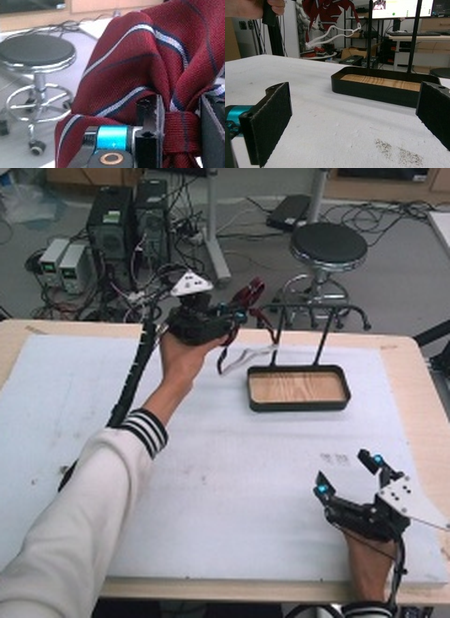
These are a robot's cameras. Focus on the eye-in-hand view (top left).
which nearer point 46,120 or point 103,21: point 46,120
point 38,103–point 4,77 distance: 0.57 m
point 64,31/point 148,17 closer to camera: point 148,17
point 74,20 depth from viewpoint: 2.78 m
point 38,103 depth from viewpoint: 1.31 m
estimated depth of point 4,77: 1.76 m
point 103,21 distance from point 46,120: 1.86 m
